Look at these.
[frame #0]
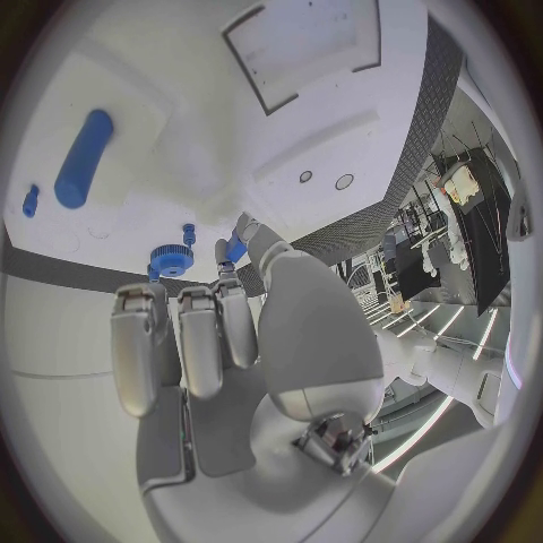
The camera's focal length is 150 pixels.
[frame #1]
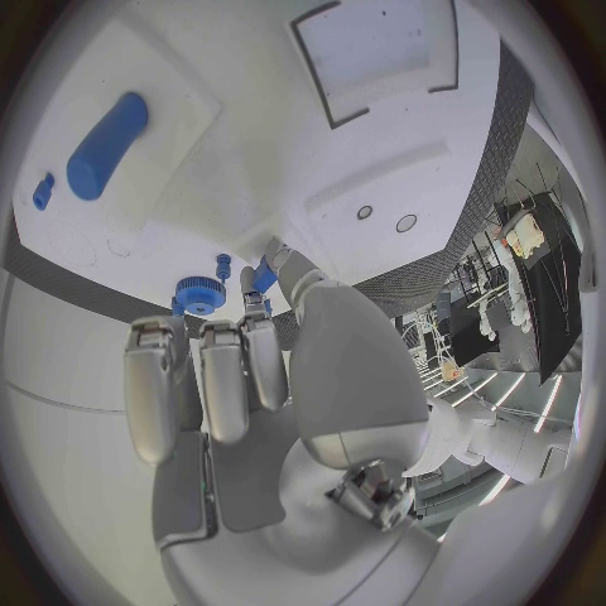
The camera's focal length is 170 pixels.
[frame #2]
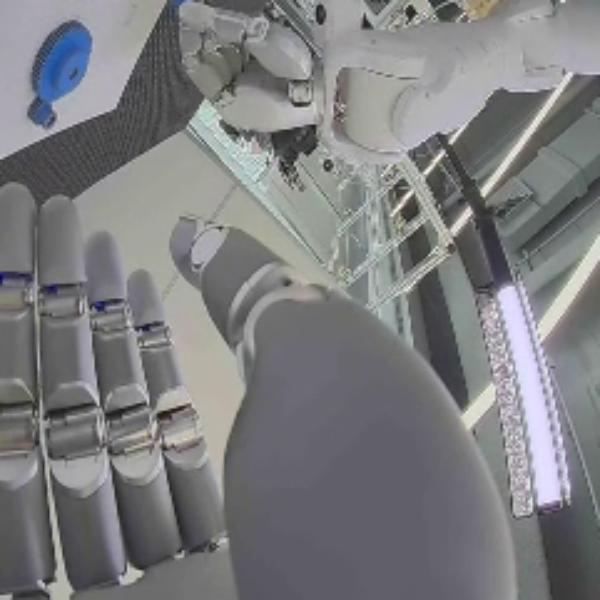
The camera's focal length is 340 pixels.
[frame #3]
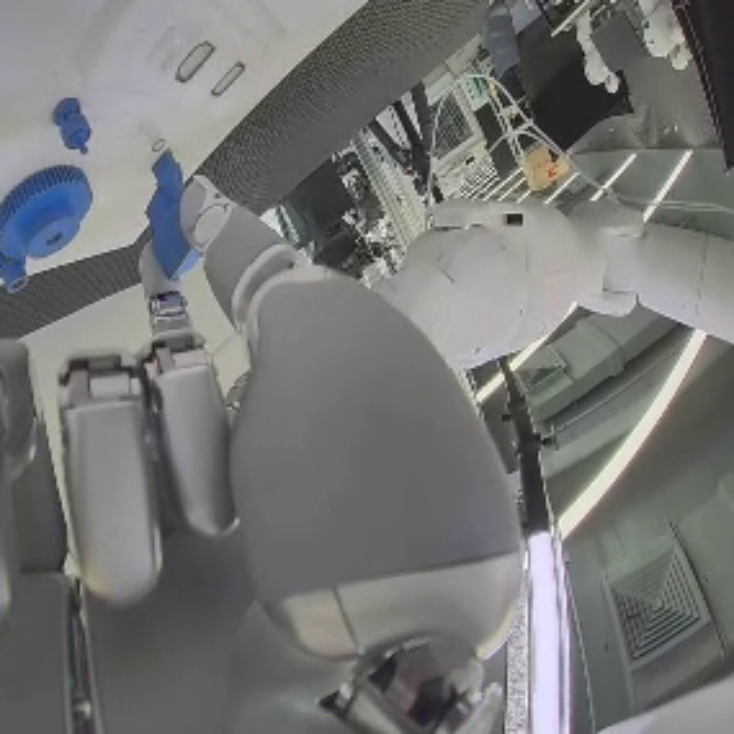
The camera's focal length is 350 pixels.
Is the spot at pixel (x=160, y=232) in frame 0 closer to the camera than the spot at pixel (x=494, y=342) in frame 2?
yep
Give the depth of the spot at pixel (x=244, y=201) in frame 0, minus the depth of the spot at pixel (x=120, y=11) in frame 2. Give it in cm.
-11.3 cm
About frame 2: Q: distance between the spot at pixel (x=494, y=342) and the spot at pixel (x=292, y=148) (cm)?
about 170.5 cm
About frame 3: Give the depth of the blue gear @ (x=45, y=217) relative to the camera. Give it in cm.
about 12.1 cm
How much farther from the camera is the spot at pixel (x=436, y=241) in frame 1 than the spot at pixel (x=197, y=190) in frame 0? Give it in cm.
5.5 cm
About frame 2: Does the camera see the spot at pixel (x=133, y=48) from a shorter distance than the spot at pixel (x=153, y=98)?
yep
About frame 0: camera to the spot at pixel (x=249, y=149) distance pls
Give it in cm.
about 9.9 cm
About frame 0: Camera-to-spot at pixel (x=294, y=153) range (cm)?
about 10.7 cm
